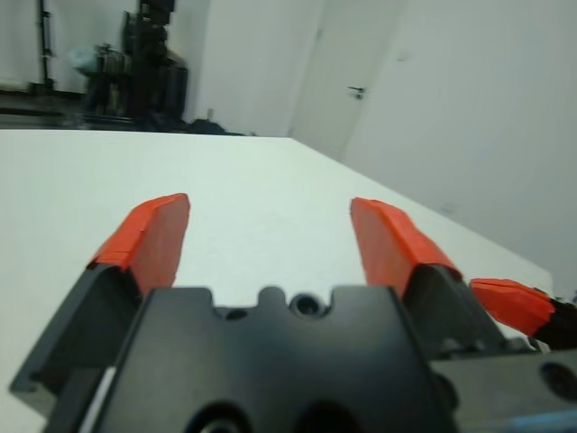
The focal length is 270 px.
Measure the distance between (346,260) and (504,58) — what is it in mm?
2138

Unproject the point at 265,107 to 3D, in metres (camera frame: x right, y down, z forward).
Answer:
(-0.066, -1.336, 3.038)

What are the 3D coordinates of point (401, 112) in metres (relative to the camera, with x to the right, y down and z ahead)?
(1.044, -0.920, 2.172)

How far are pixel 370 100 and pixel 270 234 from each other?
240.6 cm

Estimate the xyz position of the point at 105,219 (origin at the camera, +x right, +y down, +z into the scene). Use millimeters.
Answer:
(-189, -8, 308)

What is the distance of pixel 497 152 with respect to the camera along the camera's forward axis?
1758 mm

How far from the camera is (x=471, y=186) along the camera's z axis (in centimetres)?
188.2

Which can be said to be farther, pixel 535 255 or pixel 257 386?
pixel 535 255

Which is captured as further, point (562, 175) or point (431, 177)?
point (431, 177)

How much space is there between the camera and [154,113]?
6.908 feet

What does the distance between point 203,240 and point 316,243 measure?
0.181 meters

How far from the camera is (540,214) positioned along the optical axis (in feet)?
5.364

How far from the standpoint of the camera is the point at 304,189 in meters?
0.610

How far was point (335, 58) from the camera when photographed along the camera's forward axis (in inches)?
103.30

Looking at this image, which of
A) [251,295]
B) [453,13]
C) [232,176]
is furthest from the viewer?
[453,13]

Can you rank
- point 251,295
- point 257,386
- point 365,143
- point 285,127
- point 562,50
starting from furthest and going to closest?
1. point 285,127
2. point 365,143
3. point 562,50
4. point 251,295
5. point 257,386

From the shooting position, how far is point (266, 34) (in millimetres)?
2648

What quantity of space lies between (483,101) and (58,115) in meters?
2.974

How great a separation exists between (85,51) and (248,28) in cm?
142.1

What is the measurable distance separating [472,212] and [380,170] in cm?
76.8

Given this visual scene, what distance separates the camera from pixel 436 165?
203.2 cm

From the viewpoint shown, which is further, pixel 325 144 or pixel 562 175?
pixel 325 144

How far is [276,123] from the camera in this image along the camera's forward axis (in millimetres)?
3185
